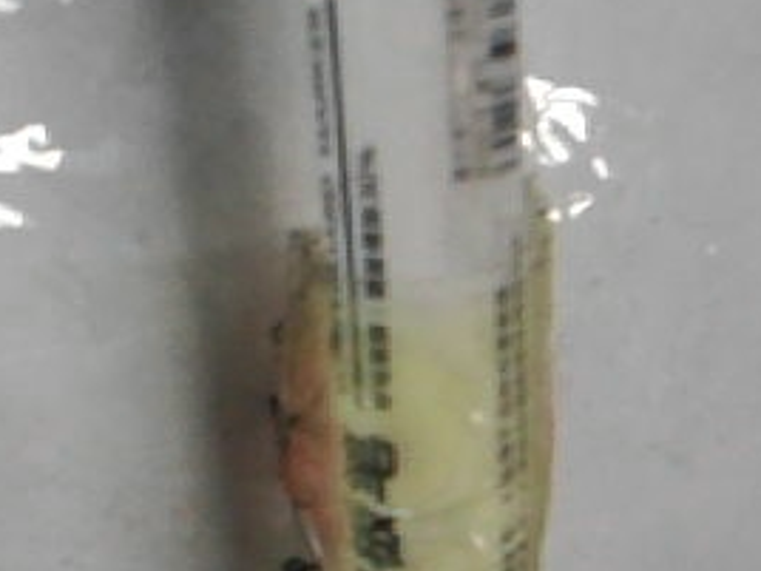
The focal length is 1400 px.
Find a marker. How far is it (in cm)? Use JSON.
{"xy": [433, 396], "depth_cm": 10.4}
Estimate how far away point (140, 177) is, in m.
0.105
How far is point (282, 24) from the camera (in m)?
0.109
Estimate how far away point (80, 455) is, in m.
0.109
